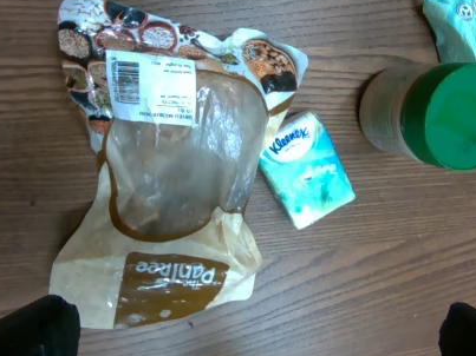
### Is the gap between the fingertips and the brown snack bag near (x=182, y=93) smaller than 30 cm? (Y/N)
Y

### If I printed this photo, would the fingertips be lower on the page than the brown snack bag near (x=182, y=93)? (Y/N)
Y

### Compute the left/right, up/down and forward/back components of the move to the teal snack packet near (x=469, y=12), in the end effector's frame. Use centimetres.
15.5 cm right, 6.3 cm up, 23.5 cm forward

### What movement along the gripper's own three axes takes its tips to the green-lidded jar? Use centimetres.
10.8 cm right, 1.2 cm up, 15.3 cm forward

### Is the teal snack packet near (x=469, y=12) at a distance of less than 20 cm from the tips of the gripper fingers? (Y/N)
N

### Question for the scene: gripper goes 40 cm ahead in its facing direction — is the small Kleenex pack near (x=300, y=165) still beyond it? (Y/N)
N

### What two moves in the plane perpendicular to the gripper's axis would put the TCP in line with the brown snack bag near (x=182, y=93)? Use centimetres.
4.3 cm left, 2.2 cm up

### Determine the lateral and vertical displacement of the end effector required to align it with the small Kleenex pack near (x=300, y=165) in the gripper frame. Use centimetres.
3.1 cm right, 3.7 cm down

